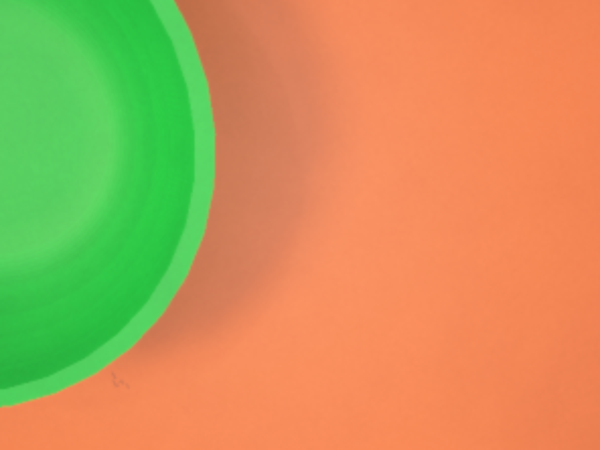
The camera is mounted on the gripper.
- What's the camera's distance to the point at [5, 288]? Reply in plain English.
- From the look of it, the point at [5, 288] is 15.4 cm from the camera.
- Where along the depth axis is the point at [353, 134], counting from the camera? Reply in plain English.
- From the lens, the point at [353, 134] is about 15.3 cm away.
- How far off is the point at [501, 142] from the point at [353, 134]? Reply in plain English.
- Measured point to point, the point at [353, 134] and the point at [501, 142] are 2.6 cm apart.
